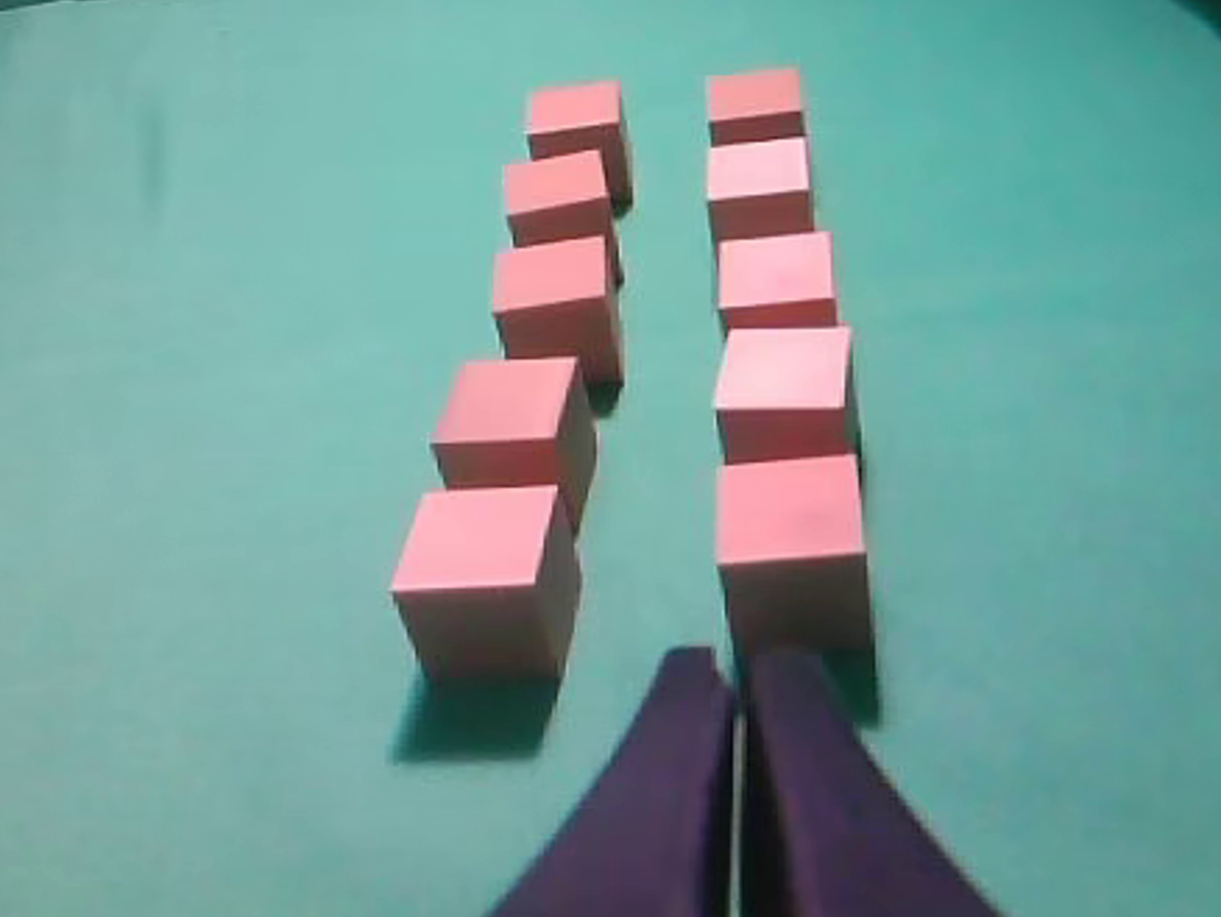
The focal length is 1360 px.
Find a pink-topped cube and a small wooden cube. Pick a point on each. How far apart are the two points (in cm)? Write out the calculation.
Pink-topped cube: at (793, 553), depth ≈ 27.3 cm
Small wooden cube: at (784, 399), depth ≈ 31.4 cm
Difference in the image plane ≈ 2.9 cm
Depth difference = 31.4 - 27.3 = 4.1 cm
Straight-line distance = √(difference in the image plane² + depth difference²) = √(2.9² + 4.1²) = 5.0 cm
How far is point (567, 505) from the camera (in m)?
0.318
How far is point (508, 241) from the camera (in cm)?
43.0
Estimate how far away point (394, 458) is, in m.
0.349
